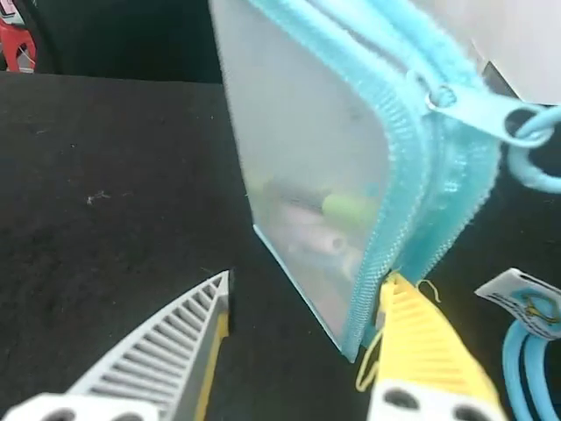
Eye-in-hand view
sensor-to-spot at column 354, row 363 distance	259 millimeters
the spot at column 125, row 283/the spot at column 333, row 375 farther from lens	the spot at column 125, row 283
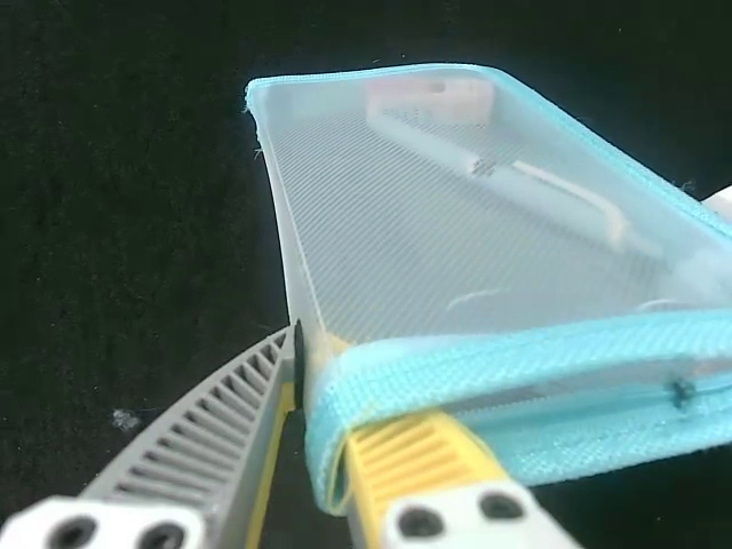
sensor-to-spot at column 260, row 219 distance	271 millimeters
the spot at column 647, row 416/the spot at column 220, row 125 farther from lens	the spot at column 220, row 125
